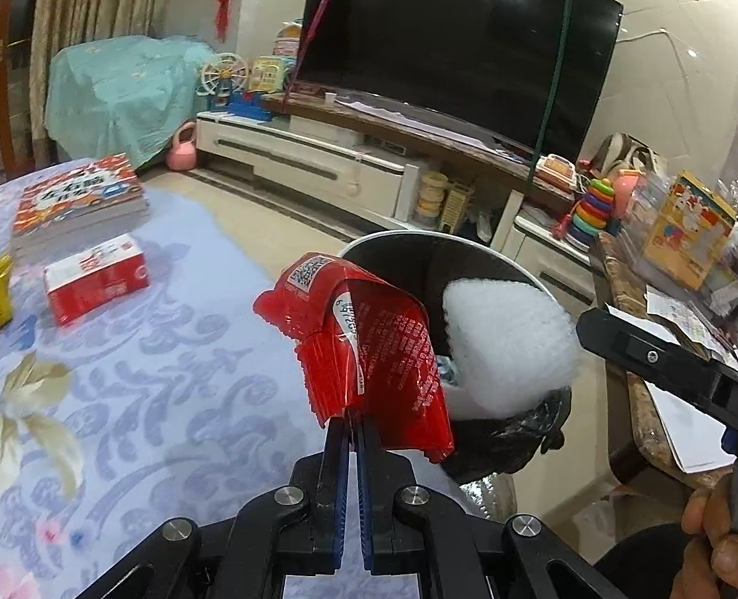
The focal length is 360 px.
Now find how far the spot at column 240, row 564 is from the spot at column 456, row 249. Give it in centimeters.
The spot at column 456, row 249 and the spot at column 240, row 564 are 33.6 cm apart.
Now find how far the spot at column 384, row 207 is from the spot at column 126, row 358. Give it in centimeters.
The spot at column 126, row 358 and the spot at column 384, row 207 are 117.9 cm apart.
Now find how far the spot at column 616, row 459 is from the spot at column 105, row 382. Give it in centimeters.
The spot at column 105, row 382 and the spot at column 616, row 459 are 47.3 cm apart.
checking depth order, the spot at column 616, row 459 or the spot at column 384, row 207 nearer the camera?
Between the spot at column 616, row 459 and the spot at column 384, row 207, the one that comes first in depth is the spot at column 616, row 459.
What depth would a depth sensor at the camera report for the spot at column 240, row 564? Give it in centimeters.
Seen from the camera, the spot at column 240, row 564 lies at a depth of 5.1 cm.
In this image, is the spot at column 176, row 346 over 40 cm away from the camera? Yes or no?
No
